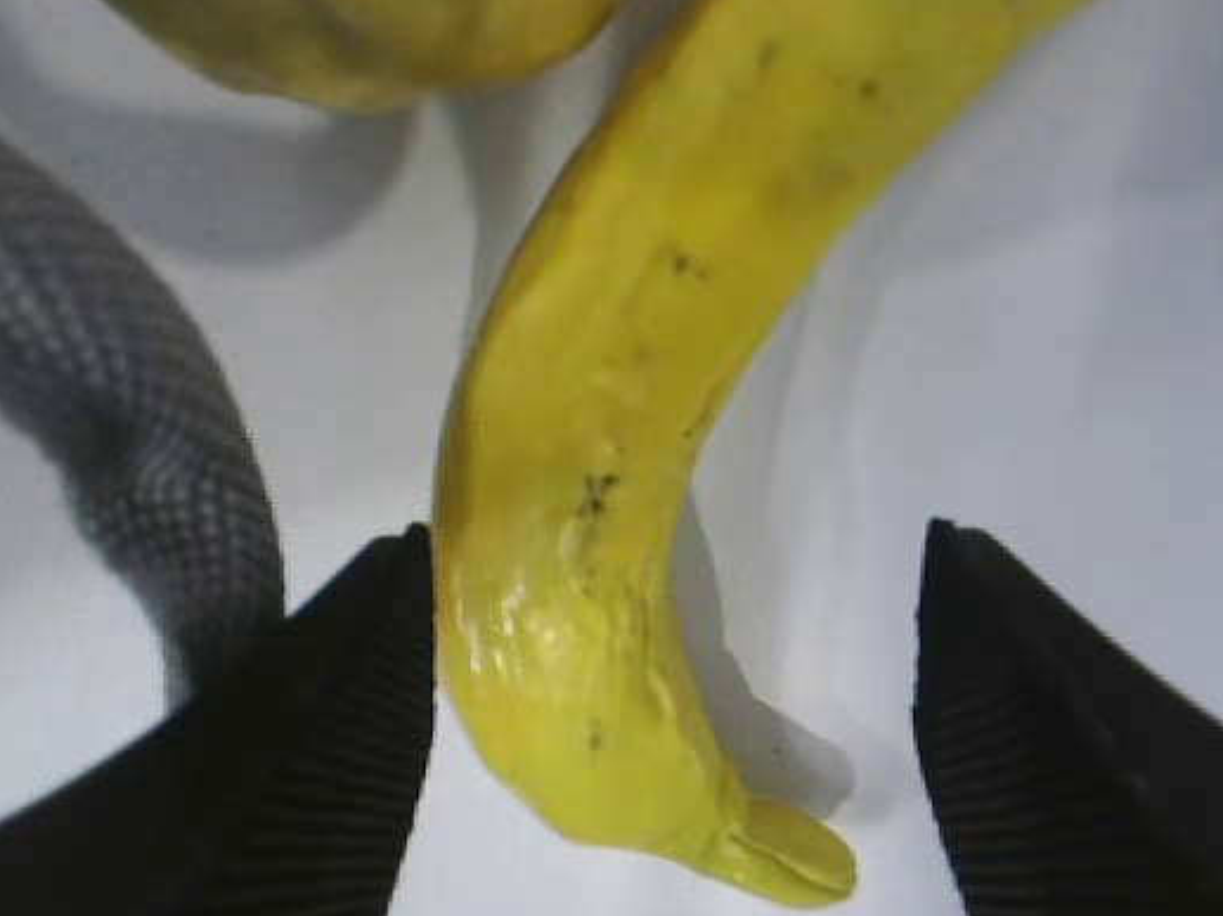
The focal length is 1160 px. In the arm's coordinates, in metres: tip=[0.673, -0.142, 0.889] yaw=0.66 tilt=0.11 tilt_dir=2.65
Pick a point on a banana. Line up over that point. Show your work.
Banana: at (632, 484)
Where the gripper would land: (677, 478)
Offset right in the image ≈ -0.006 m
Offset up in the image ≈ 0.000 m
Image right, in the arm's axes = (cos(yaw), sin(yaw)) = (cos(0.66), sin(0.66)) = (0.790, 0.613)
Image up, in the arm's axes = (-sin(yaw), cos(yaw)) = (-0.613, 0.790)
Move = offset right · image right + offset up · image up = -0.006 · (0.790, 0.613) + 0.000 · (-0.613, 0.790) = (-0.005, -0.004) m
Goal = tip + move = (0.673, -0.142) + (-0.005, -0.004) = (0.668, -0.146) m
Distance to move = √((-0.005)² + (-0.004)²) = 0.006 m
Lined up already (within 0.02 m)? 0.006 < 0.02, so yes
